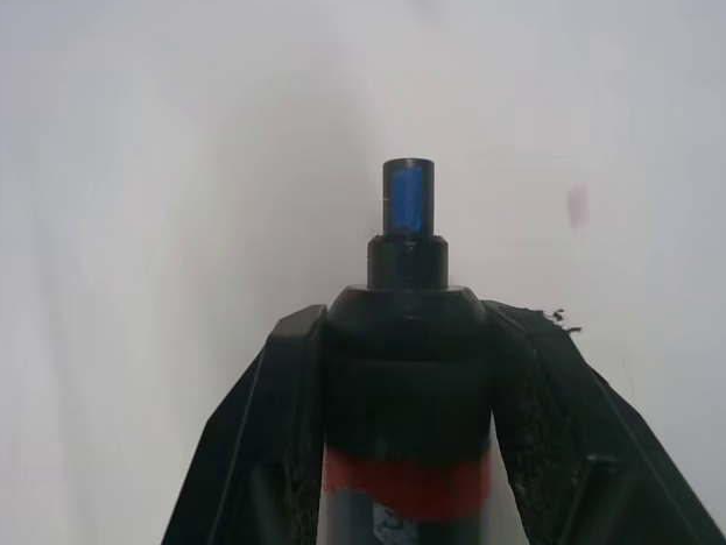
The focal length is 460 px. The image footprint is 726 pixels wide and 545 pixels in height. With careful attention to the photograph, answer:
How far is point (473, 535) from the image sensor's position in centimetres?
8.0

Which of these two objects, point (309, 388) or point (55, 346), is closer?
point (309, 388)

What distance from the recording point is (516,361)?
77 mm

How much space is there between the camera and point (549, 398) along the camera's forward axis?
6.5 cm

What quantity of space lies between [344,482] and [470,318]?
37 mm

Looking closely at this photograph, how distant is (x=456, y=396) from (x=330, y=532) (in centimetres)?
3.7

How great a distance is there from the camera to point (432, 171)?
0.277ft

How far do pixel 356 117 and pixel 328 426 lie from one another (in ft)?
0.34

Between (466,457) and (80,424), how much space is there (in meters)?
0.15

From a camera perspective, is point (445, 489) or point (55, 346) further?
point (55, 346)

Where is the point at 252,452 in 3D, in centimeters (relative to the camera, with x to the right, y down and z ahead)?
(-1.5, 2.4, 6.1)

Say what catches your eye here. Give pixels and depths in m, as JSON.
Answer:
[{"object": "electric screwdriver", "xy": [408, 381], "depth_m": 0.077}]

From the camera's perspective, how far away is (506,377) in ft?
0.27

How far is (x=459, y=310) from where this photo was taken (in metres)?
0.08

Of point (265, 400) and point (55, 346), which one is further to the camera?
point (55, 346)

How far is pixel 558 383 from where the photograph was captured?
2.58 inches

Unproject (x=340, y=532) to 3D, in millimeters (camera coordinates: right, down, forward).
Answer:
(-4, 48, 83)

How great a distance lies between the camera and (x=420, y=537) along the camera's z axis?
0.252ft
